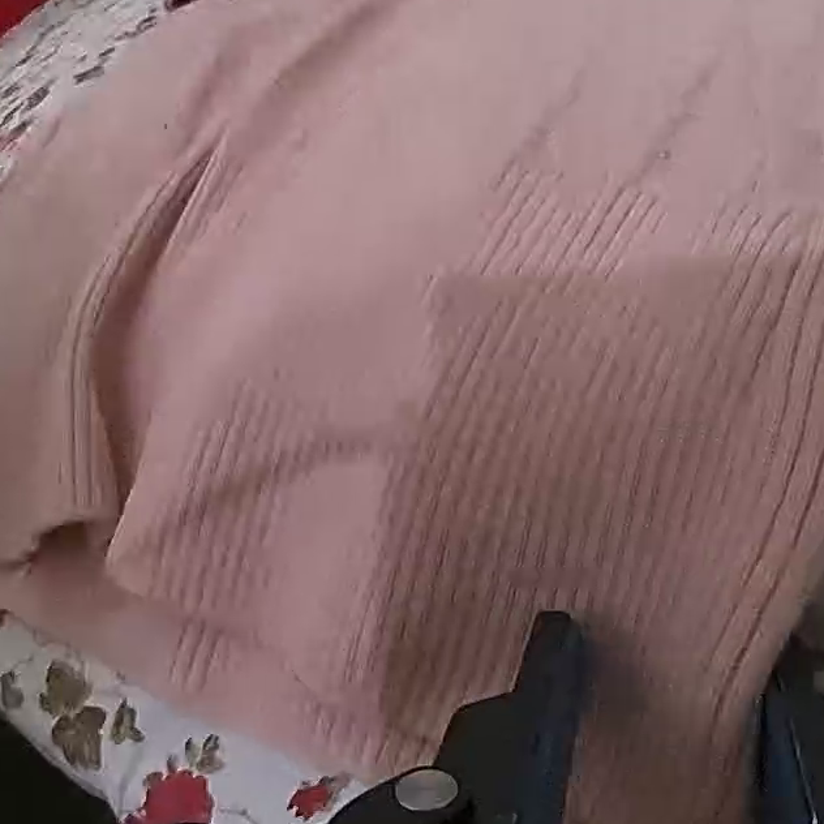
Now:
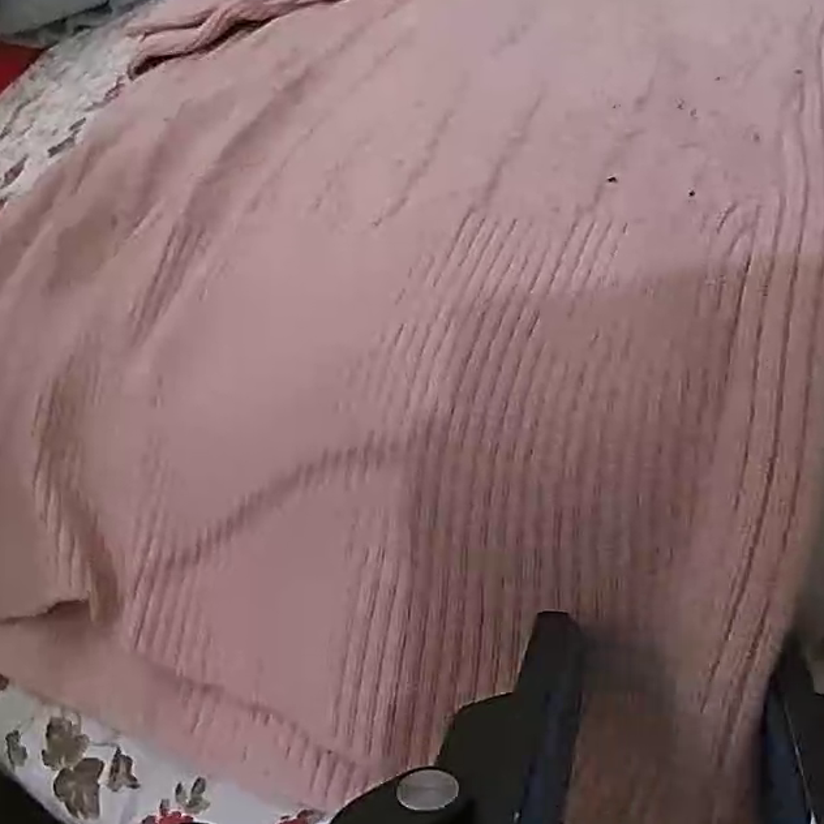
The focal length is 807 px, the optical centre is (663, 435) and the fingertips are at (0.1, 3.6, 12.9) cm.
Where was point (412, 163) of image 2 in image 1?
[459, 121]
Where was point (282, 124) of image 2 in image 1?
[324, 71]
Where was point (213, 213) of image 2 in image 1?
[248, 155]
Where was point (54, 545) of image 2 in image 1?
[62, 482]
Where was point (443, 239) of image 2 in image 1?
[485, 202]
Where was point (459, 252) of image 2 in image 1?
[500, 217]
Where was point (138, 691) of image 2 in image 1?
[145, 640]
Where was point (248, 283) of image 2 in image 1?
[281, 230]
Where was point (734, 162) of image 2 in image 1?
[789, 153]
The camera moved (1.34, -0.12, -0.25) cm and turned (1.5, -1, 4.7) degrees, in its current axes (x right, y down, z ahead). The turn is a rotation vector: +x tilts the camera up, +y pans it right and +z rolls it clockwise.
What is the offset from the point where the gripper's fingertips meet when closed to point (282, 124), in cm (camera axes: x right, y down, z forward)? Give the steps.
Match in image 1: (324, 71)
Lens distortion: too large to triangulate
Depth by eye ≈ 19.8 cm
Right of the camera ≈ -10.8 cm
Down from the camera ≈ -8.8 cm
Offset = (right, down, depth) - fingertips = (-10.8, -8.8, 19.8) - (0.1, 3.6, 12.9) = (-10.9, -12.4, 6.9) cm
Between the fingers? no
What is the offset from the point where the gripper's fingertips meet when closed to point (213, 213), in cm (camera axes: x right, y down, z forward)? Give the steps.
Match in image 1: (248, 155)
Lens distortion: too large to triangulate
Depth by eye ≈ 18.4 cm
Right of the camera ≈ -11.9 cm
Down from the camera ≈ -5.9 cm
Offset = (right, down, depth) - fingertips = (-11.9, -5.9, 18.4) - (0.1, 3.6, 12.9) = (-12.0, -9.5, 5.5) cm
Between the fingers? no
